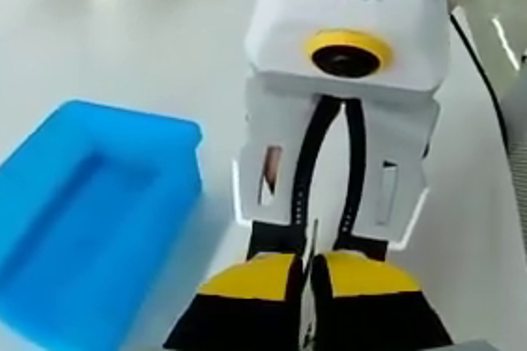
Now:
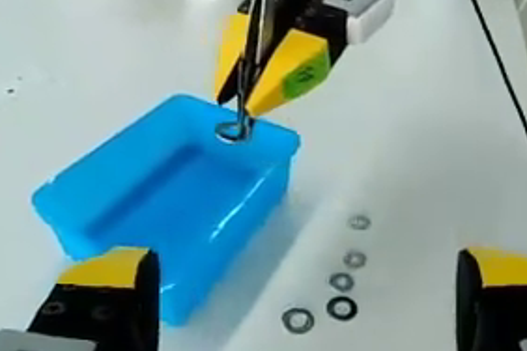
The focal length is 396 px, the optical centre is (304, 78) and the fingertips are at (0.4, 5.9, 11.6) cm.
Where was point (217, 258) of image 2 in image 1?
[139, 272]
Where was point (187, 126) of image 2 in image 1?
[85, 134]
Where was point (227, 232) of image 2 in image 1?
[142, 242]
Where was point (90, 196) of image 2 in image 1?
out of view
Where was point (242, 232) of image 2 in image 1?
[160, 239]
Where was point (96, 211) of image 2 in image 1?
[4, 249]
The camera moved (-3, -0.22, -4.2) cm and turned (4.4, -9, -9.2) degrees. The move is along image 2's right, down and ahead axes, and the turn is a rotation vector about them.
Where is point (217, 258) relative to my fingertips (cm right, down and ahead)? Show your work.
In image 1: (139, 272)
Lens distortion: too large to triangulate
Depth by eye ≈ 21.9 cm
Right of the camera ≈ -5.3 cm
Down from the camera ≈ 10.9 cm
Offset = (right, down, depth) - fingertips = (-5.3, 10.9, 21.9) - (0.4, 5.9, 11.6) = (-5.7, 5.0, 10.3) cm
Would closing now pinch that exact spot? no
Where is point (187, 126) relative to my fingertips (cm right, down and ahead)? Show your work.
In image 1: (85, 134)
Lens distortion: too large to triangulate
Depth by eye ≈ 33.6 cm
Right of the camera ≈ -10.3 cm
Down from the camera ≈ 4.2 cm
Offset = (right, down, depth) - fingertips = (-10.3, 4.2, 33.6) - (0.4, 5.9, 11.6) = (-10.7, -1.7, 22.0) cm
Would closing now pinch that exact spot? no
